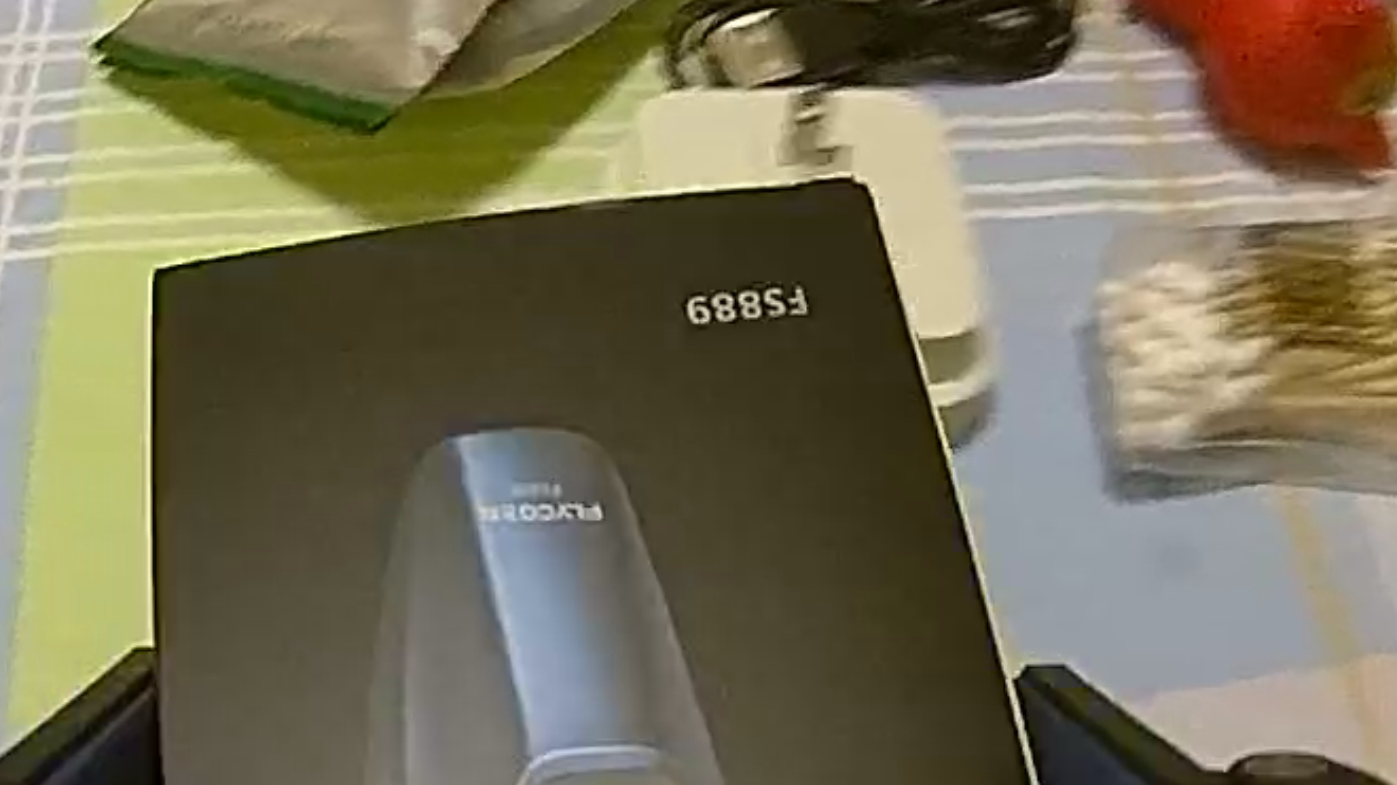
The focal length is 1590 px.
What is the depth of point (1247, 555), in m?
0.255
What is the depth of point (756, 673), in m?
0.135
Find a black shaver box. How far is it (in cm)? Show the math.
Position in the image: (595, 760)
Edge pixels: (162, 726), (998, 655)
Apparent span = √((998 - 162)² + (726 - 655)²) = 839 px
True span ≈ 7.4 cm
Distance from the camera = focal length × true span / apparent span = 1590 × 7.4 / 839 = 14.0 cm
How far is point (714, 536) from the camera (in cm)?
14.2
